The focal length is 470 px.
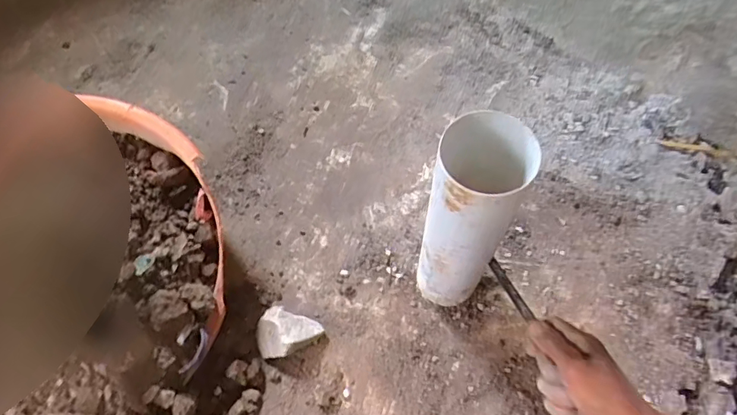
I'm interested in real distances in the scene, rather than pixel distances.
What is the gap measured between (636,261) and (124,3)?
3.926 feet

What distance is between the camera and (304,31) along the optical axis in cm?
101.3

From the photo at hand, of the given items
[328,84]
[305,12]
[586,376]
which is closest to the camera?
[586,376]

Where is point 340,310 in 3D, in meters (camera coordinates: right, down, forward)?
(-0.040, 0.149, 0.681)

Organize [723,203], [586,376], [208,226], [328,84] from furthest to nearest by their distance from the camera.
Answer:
[328,84], [723,203], [208,226], [586,376]

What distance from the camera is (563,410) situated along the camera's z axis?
0.468 metres

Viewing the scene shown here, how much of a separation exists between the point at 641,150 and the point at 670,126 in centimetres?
8.4

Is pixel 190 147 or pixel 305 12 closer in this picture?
pixel 190 147

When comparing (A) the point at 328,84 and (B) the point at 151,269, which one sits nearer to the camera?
(B) the point at 151,269

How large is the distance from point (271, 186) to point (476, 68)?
1.519ft

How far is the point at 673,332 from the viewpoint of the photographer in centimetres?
62.1

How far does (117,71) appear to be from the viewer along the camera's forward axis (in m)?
0.970

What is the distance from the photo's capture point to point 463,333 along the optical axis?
657 millimetres

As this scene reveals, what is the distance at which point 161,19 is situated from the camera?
1057 millimetres

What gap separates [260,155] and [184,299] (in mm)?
332

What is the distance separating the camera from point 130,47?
101.3 centimetres

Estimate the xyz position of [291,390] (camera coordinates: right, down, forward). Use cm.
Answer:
(-10.4, 24.7, 63.2)

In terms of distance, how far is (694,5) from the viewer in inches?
26.97

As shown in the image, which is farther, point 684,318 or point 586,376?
point 684,318

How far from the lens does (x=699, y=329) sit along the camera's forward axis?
0.623 m

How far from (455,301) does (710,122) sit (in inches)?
21.19

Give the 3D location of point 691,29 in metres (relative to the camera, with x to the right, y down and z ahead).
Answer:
(0.488, -0.269, 0.707)

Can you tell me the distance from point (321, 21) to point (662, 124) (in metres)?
0.694
